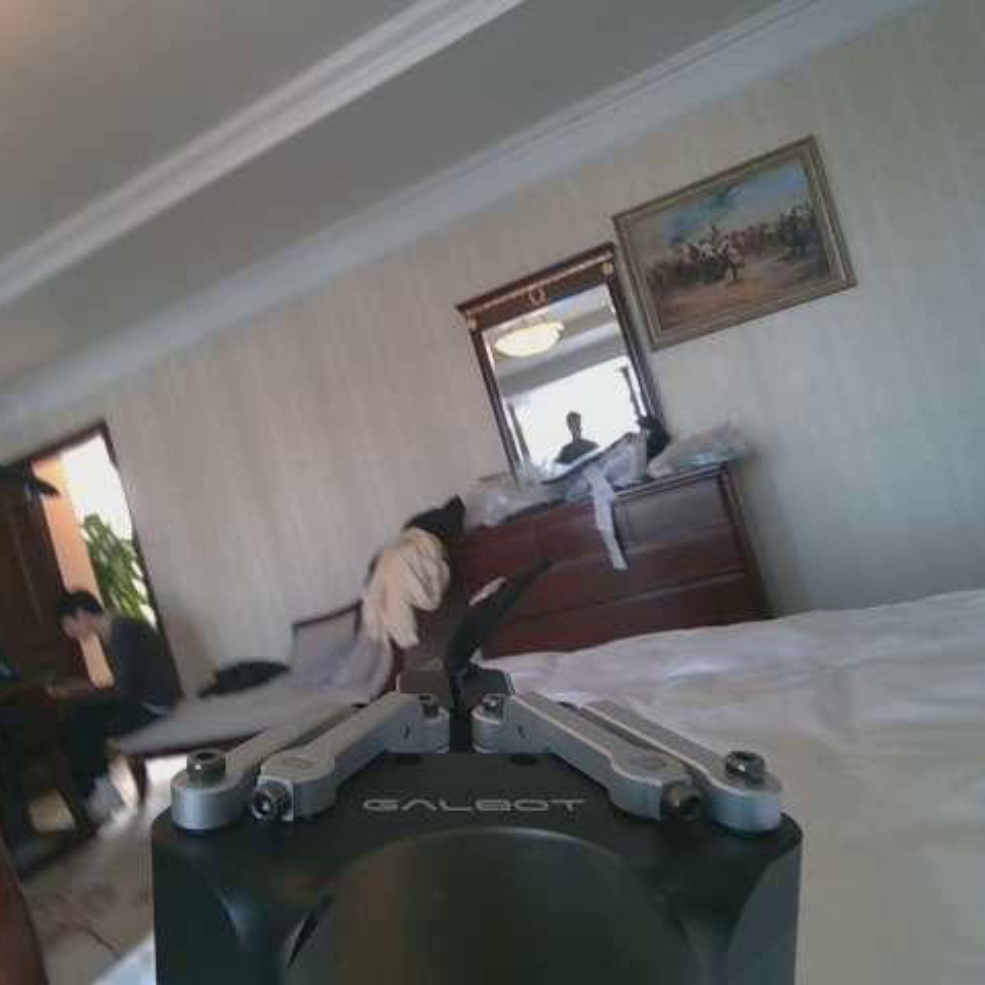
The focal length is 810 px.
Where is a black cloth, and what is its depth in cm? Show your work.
Location: (144, 676)
Edge pixels: (131, 618), (150, 704)
Span in pixels = √((150 − 131)² + (704 − 618)²) = 88 px
Real span ≈ 44.2 cm
Depth = focal length × real span ÷ span in pixels = 810 × 44.2 ÷ 88 = 406.8 cm
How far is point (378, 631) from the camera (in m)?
3.31
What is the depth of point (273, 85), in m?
2.89
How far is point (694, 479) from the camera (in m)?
2.99
